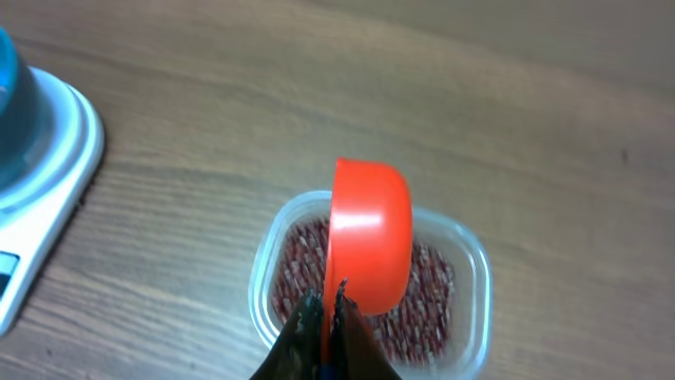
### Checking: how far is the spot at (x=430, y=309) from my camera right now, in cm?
26 cm

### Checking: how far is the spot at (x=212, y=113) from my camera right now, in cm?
36 cm

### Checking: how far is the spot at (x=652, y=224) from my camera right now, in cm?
34 cm

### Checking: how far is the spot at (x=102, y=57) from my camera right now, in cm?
37 cm

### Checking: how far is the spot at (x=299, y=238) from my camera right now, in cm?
27 cm

